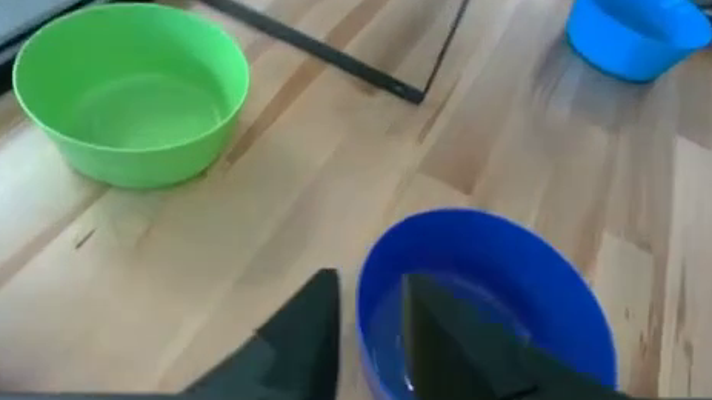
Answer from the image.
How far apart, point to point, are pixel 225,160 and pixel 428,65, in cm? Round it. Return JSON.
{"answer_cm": 19}
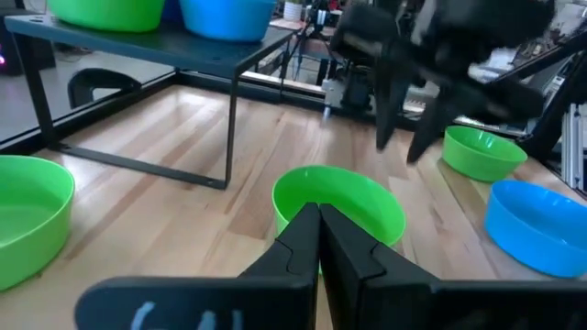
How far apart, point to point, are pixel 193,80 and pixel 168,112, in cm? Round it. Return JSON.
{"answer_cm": 15}
